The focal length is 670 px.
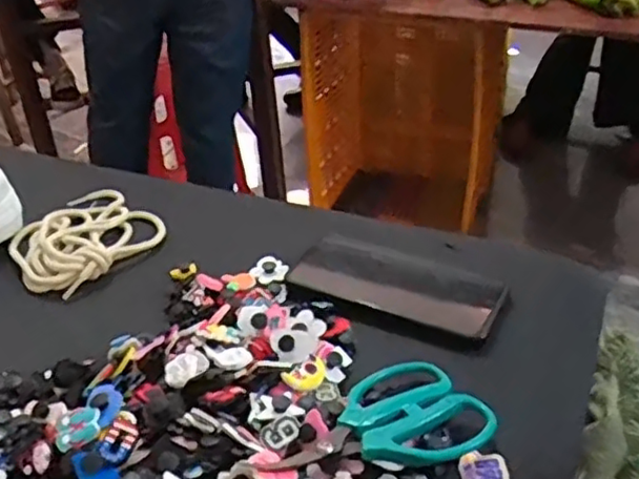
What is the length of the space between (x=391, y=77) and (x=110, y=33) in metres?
0.81

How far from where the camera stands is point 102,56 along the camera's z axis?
1558 mm

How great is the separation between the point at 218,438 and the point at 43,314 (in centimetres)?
22.5

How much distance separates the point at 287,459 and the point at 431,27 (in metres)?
1.57

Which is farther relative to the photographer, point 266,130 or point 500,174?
point 500,174

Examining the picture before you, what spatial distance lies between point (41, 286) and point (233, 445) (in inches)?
10.10

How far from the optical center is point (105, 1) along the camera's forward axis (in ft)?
4.83

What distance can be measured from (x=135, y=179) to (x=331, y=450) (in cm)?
40.4

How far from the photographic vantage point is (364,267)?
1.773 feet

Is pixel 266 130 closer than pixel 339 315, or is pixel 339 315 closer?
pixel 339 315

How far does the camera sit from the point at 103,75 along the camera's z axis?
62.20 inches

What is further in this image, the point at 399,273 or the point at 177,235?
the point at 177,235

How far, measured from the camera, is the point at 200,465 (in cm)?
38.0

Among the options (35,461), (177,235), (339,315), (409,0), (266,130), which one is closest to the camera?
(35,461)

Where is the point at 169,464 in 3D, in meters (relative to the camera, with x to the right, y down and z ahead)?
(-0.083, 0.125, 0.376)

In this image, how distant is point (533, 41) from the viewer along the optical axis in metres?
2.74

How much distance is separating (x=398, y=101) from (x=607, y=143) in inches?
40.77

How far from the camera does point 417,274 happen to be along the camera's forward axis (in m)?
0.53

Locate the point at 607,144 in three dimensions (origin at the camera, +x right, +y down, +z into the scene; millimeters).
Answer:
(1121, -370, 2588)

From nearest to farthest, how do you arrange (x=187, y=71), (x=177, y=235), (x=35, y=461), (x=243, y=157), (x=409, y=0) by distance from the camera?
(x=35, y=461), (x=177, y=235), (x=187, y=71), (x=409, y=0), (x=243, y=157)

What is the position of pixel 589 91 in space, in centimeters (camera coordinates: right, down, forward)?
(101.1, -55.4, 249.9)

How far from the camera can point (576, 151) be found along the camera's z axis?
2720 mm

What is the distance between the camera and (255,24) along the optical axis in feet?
5.61
